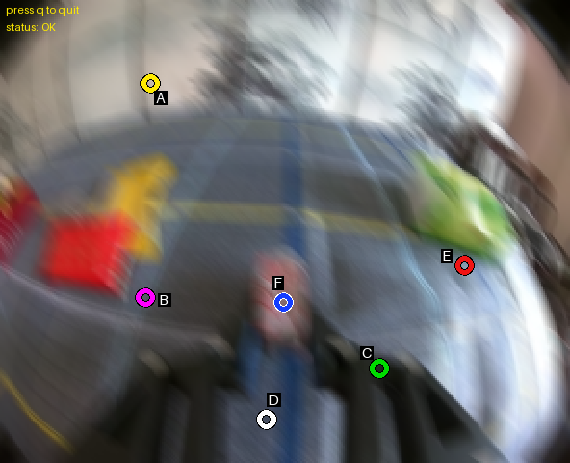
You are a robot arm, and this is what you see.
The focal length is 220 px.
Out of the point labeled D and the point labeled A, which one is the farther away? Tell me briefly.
The point labeled A lies farther out.
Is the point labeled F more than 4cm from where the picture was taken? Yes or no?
yes
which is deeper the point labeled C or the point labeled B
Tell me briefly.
The point labeled B is the farther one.
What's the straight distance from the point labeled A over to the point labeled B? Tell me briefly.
About 104.4cm, straight-line.
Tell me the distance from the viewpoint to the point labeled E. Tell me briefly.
Looks like 16.9cm.
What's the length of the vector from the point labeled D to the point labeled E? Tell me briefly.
Approximately 22.7cm.
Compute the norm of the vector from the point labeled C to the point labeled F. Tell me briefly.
About 5.4cm, straight-line.
